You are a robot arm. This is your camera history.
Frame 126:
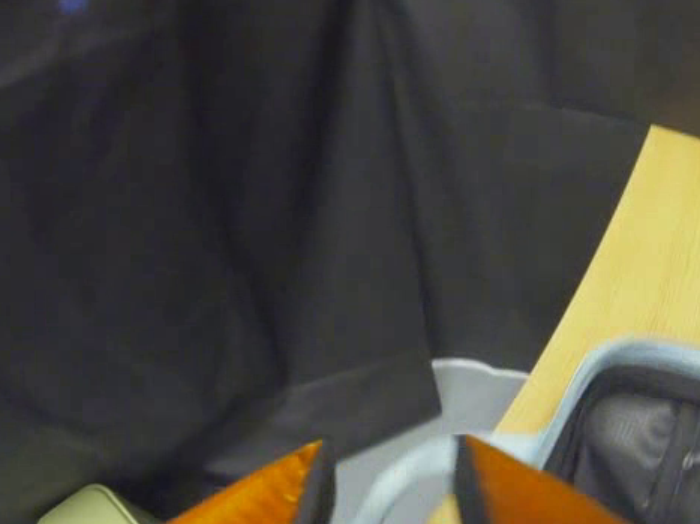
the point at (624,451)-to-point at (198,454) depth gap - 57.3 cm
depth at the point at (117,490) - 64.9 cm
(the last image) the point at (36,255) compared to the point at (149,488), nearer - the point at (36,255)
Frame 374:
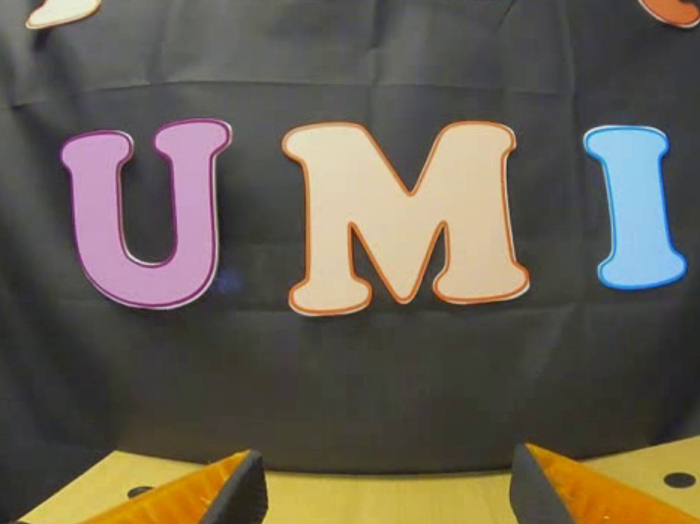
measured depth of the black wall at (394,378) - 69.4 cm
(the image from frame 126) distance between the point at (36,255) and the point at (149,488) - 54.1 cm
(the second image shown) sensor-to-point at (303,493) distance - 65.7 cm
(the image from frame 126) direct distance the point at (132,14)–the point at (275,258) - 42.9 cm
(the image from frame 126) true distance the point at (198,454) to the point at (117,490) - 17.3 cm
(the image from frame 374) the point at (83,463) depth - 75.9 cm
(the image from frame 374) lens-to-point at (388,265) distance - 68.0 cm
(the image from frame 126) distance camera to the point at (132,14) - 37.5 cm
